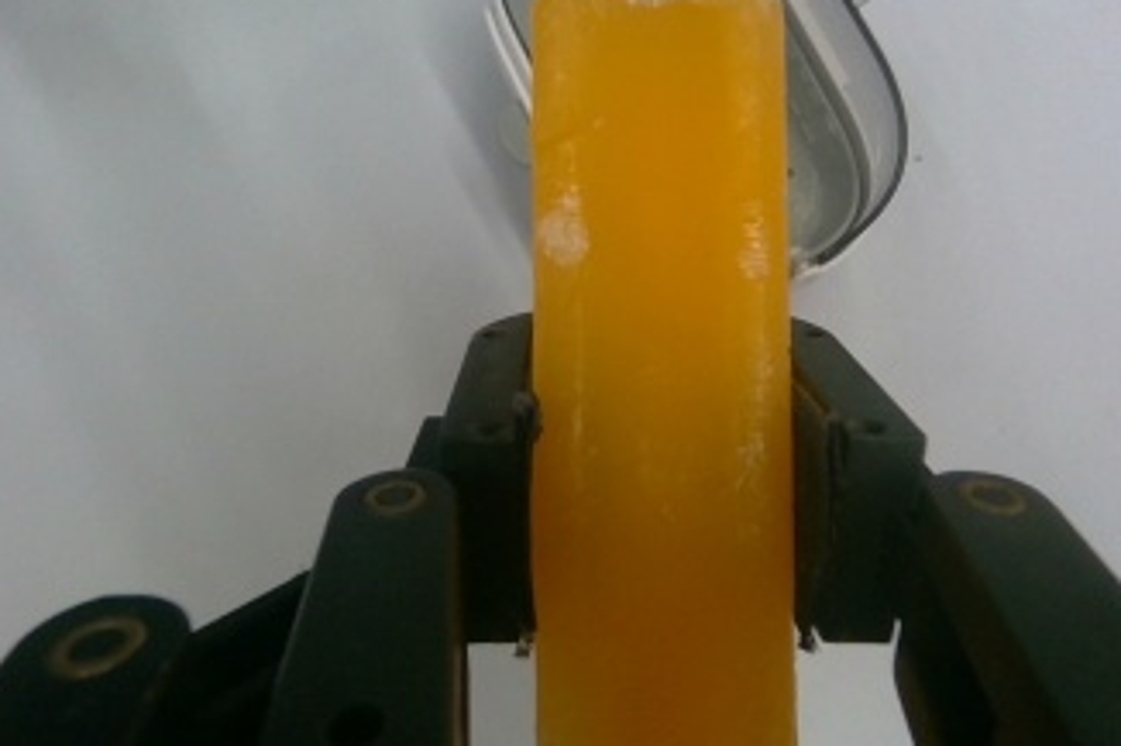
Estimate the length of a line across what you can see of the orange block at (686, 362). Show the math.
True span ≈ 2.9 cm
Opposite edges: (535, 364), (790, 361)
Apparent span = √((790 - 535)² + (364 - 361)²) = 255 px
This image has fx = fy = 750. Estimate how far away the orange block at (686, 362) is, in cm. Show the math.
Distance from the camera = focal length · true span / apparent span = 750 · 2.9 / 255 = 8.5 cm
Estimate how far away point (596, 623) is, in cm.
8.2
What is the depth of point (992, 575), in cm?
6.1
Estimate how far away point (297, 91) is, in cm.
23.9
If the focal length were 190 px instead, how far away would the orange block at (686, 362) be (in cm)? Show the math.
Distance from the camera = focal length · true span / apparent span = 190 · 2.9 / 255 = 2.2 cm
